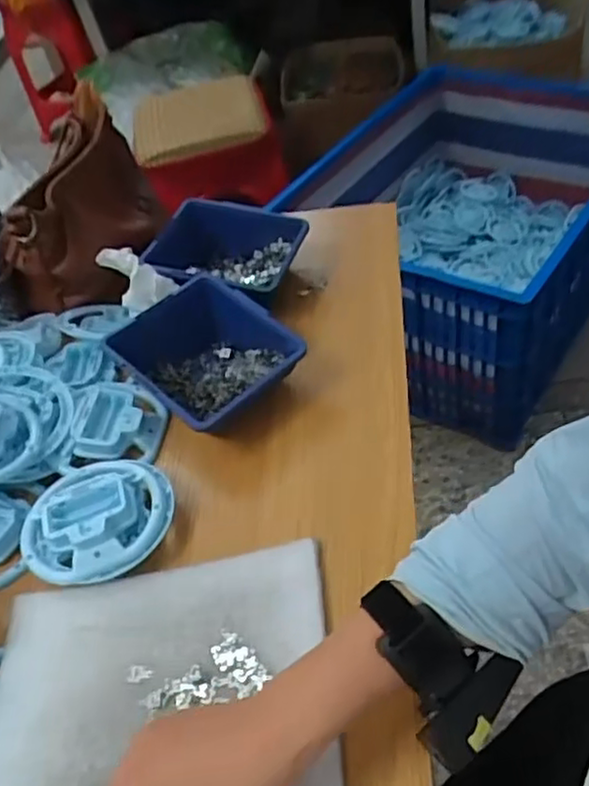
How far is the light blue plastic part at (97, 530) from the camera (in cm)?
49.6
